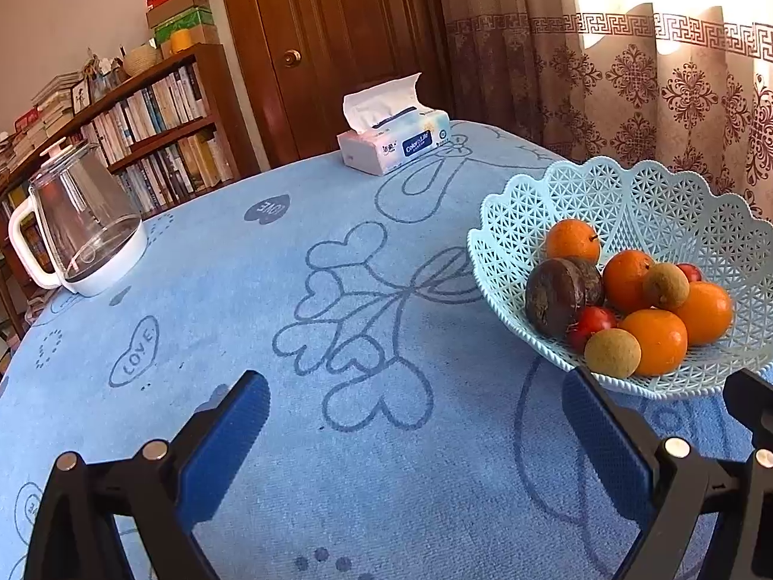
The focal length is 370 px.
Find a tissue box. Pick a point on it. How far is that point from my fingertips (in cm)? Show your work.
Where the fingertips would meet: pixel (414, 362), depth ~ 13.1 cm
Tissue box: pixel (374, 152), depth ~ 41.8 cm
Ahead = object depth - fingertip depth = 41.8 - 13.1 = 28.7 cm
Right of the fingertips ~ -4.8 cm
Down from the fingertips ~ -17.1 cm
Straight-line distance = sqrt(ahead**2 + right**2 + down**2) = sqrt(28.7**2 + (-4.8)**2 + (-17.1)**2) = 33.8 cm
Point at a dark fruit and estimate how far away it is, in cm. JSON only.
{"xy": [556, 284], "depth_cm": 17.6}
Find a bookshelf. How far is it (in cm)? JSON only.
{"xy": [219, 133], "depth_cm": 106.7}
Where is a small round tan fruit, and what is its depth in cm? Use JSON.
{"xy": [612, 353], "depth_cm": 14.8}
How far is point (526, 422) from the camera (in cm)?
16.5
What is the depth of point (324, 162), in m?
0.51
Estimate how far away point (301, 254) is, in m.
0.32
